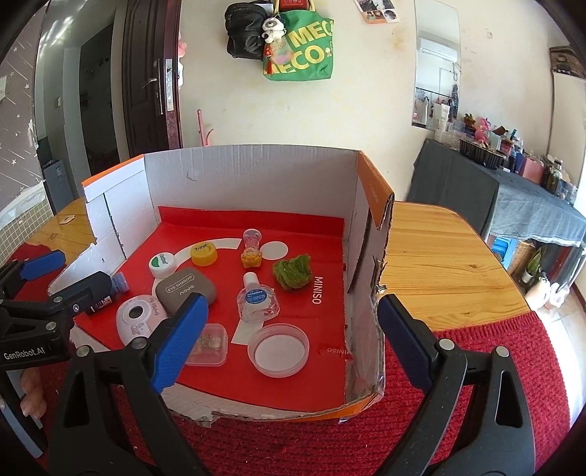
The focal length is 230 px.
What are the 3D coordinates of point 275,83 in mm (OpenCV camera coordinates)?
(-83, -772, 981)

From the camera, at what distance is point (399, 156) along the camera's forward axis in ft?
3.635

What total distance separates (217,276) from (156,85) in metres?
0.927

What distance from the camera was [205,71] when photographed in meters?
0.951

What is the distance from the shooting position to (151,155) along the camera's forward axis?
0.242 meters

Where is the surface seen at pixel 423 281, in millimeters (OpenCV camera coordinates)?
(143, 52, 211)

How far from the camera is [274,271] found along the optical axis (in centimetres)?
20.2

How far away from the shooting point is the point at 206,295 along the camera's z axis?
0.171 m

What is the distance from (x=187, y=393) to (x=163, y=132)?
0.986m

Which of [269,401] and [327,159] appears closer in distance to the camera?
[269,401]

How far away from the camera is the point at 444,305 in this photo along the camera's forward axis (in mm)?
181

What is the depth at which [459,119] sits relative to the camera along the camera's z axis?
86.7 centimetres

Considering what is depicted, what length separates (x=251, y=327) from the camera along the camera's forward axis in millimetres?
162

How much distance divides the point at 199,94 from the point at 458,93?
1.457 m

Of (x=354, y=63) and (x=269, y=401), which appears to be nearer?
(x=269, y=401)

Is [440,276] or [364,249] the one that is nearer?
[364,249]

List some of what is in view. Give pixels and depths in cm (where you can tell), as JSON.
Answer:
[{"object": "open cardboard box", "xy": [256, 172], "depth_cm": 24.4}, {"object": "yellow lid", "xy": [204, 253], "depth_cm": 22.3}, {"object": "wooden desk", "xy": [440, 256], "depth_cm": 24.5}, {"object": "clear squeeze bottle", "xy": [256, 298]}, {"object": "green tuft", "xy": [293, 269], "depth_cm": 19.0}, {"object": "grey eye-shadow case", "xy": [185, 287], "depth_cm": 17.2}]

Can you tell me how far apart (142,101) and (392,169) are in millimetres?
1398
